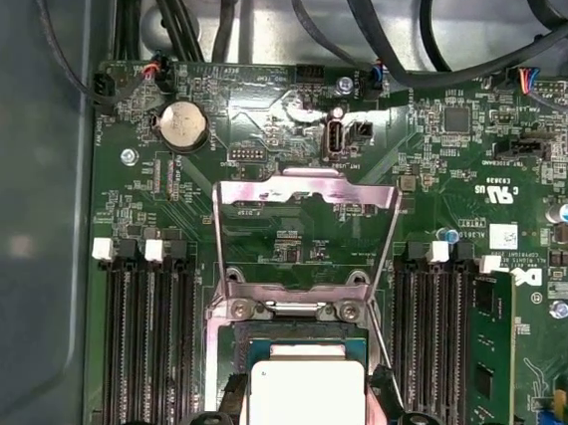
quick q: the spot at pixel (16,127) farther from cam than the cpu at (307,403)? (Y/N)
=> N
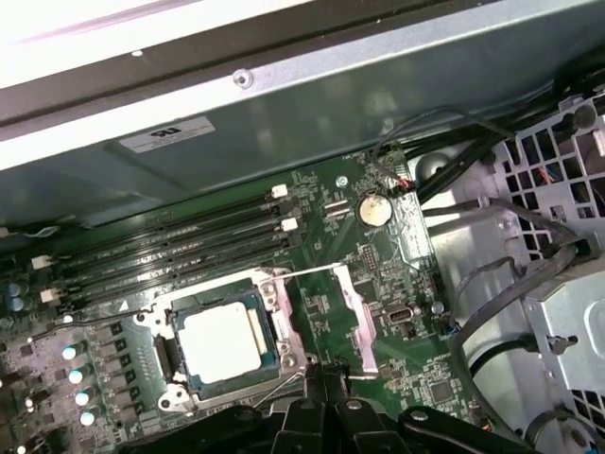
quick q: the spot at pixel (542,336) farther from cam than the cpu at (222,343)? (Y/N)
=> N
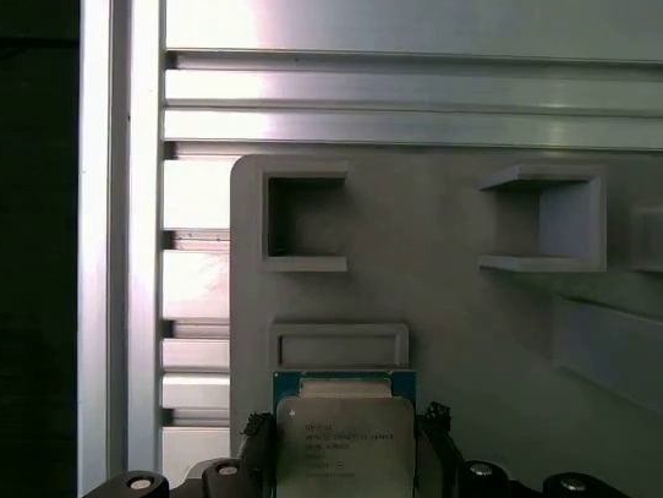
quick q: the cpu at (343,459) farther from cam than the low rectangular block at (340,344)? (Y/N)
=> N
